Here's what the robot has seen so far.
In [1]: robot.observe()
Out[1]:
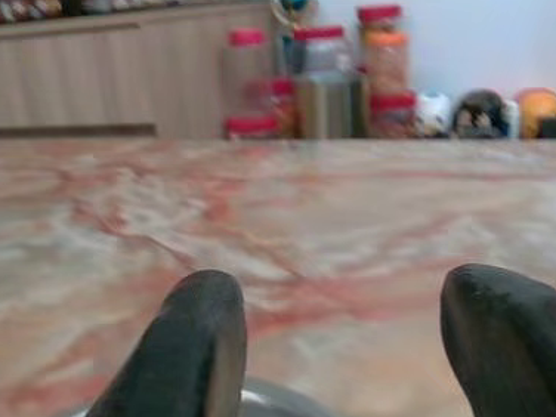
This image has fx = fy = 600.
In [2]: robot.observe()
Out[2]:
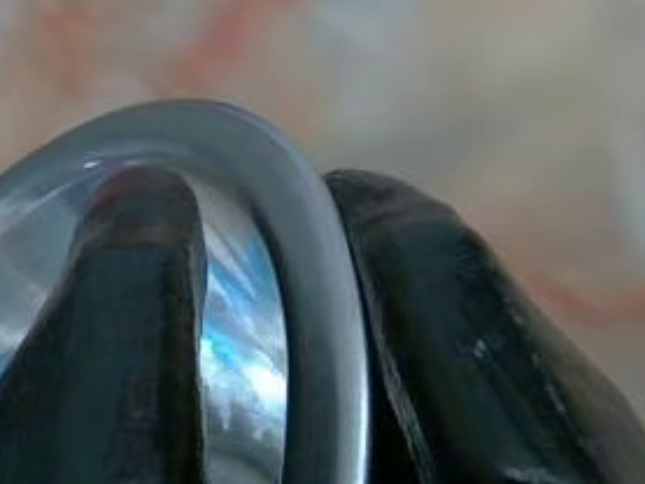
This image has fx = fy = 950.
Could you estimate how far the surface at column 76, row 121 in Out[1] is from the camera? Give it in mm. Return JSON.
{"estimate_mm": 1047}
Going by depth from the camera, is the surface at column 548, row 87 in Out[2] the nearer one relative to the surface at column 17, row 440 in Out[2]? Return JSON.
{"estimate": false}
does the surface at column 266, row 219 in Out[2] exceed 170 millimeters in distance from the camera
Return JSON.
{"estimate": false}
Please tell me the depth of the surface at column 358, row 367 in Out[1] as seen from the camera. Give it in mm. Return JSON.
{"estimate_mm": 290}
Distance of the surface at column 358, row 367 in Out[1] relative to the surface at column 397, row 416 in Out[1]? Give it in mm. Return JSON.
{"estimate_mm": 41}
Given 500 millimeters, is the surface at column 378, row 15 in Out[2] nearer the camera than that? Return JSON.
{"estimate": true}
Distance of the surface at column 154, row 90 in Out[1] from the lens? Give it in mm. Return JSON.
{"estimate_mm": 977}
